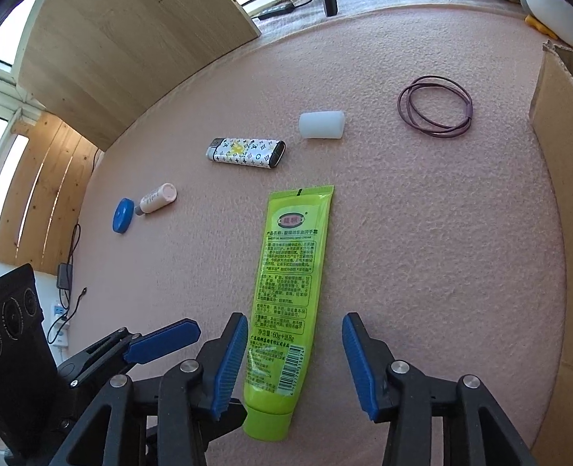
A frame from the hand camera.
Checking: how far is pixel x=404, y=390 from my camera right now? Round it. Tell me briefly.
Estimated at 2 in.
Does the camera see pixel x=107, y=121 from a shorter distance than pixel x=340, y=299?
No
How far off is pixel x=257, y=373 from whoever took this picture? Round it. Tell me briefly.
About 5 in.
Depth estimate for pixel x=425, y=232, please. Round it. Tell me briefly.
Its depth is about 5 in.
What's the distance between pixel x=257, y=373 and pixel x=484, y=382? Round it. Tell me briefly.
Best guess: 5 in.
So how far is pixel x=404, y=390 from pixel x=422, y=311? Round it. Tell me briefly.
I get 2 in.
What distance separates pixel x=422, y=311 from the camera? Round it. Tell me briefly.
4 in, roughly.
